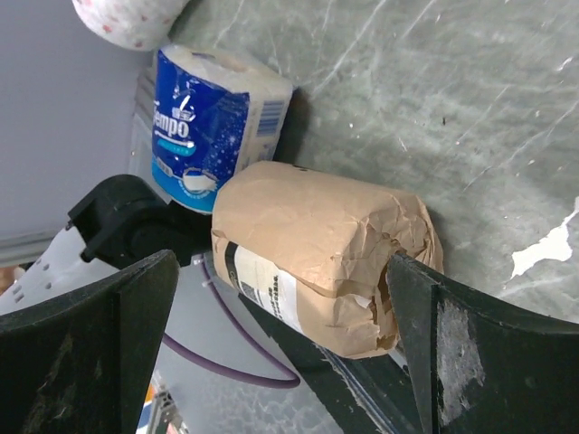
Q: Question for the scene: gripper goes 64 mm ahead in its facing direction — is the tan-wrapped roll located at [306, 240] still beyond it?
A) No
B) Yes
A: A
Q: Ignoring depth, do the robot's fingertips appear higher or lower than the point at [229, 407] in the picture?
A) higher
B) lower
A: A
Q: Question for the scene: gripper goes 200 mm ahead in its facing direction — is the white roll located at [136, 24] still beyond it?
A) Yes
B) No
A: A
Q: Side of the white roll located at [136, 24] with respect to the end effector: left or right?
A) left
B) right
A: A
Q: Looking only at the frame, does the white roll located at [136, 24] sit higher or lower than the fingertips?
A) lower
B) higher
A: B
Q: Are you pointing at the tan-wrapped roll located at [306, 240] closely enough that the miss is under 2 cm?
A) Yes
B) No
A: B
